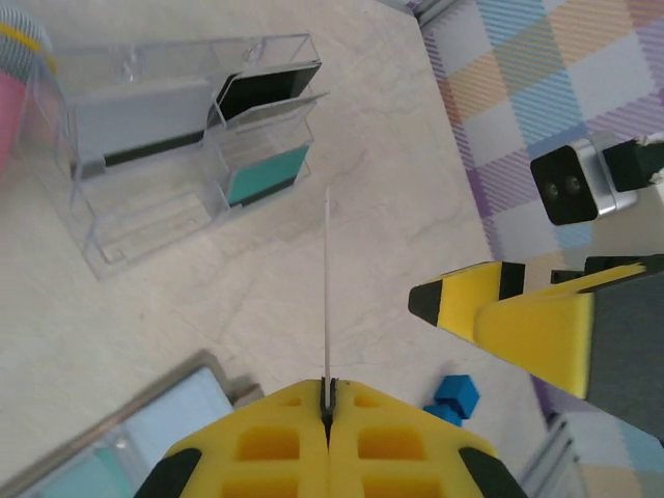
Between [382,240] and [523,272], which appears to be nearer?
[523,272]

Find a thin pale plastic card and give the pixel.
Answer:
(327,289)

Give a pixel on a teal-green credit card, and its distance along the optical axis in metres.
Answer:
[268,172], 0.338 metres

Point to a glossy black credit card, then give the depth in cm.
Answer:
[268,89], 30.2 cm

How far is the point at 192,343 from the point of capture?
0.986 ft

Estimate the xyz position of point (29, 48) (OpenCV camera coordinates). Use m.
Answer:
(-0.170, -0.116, 0.232)

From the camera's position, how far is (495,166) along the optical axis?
69.5 cm

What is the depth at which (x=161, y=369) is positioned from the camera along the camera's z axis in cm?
28.2

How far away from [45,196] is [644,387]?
322 mm

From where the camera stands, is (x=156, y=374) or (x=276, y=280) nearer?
(x=156, y=374)

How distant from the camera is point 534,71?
63.3cm

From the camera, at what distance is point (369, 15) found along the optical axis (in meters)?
0.586

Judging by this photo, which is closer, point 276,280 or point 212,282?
point 212,282

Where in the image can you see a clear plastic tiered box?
[114,223]

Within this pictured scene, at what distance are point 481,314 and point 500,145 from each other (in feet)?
2.020

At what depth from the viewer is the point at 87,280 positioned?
0.868 ft

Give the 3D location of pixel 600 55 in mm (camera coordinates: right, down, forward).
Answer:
(388, -276, 571)

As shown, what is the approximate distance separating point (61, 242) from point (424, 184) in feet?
1.461

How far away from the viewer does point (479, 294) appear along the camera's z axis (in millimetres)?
252

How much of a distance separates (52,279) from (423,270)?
0.396 metres

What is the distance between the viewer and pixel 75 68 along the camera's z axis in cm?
29.1
